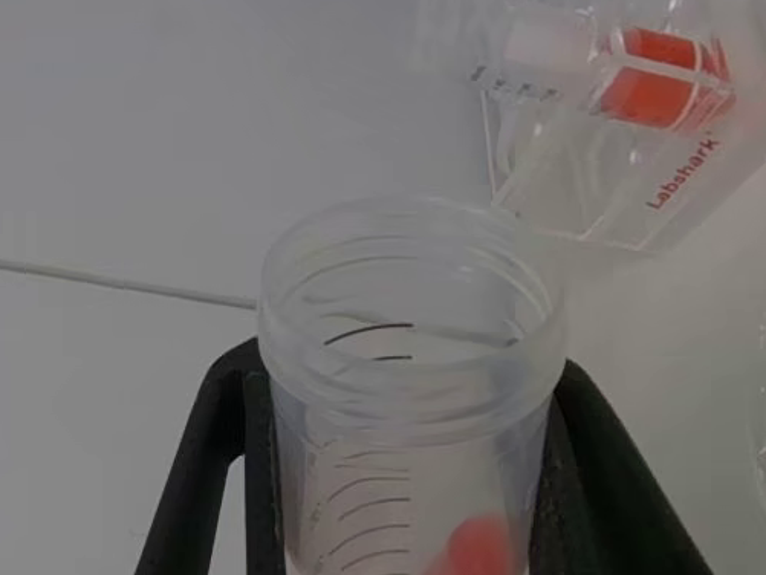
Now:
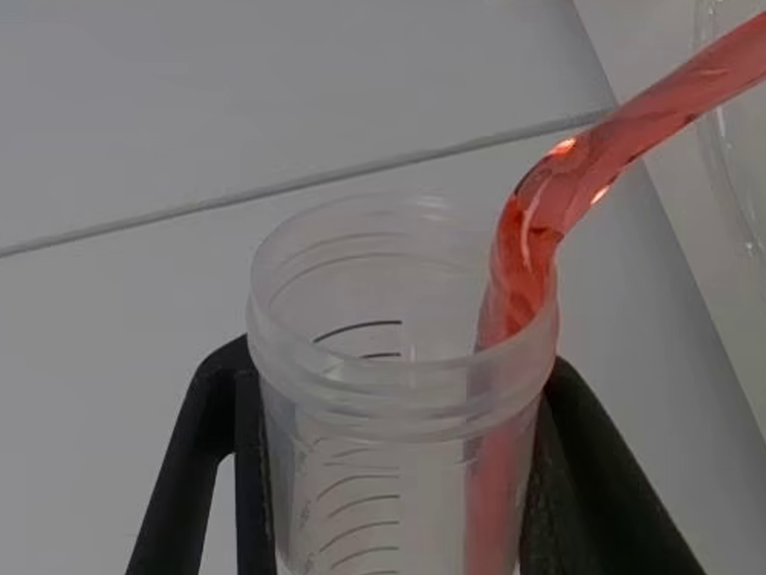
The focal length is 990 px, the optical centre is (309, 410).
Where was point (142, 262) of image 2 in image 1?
[91, 318]
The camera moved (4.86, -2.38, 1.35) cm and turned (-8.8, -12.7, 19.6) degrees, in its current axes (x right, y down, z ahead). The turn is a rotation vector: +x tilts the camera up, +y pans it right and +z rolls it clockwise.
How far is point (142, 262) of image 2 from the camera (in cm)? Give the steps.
In image 1: (91, 318)
Lens distortion: small
Without the rotation = (91, 318) rotated by (8.8, 12.7, -19.6) degrees = (264, 210)
Parallax in x = 264 - 142 = 122 px
Pixels from centre = 264 - 309 = -45 px
Depth = (focal length * move right - pixels from centre * move ahead) / parallax = (990 * 4.86 - (-45) * 1.35) / 122 = (4811.4 - (-60.75)) / 122 = 4872.15 / 122 = 39.9 cm
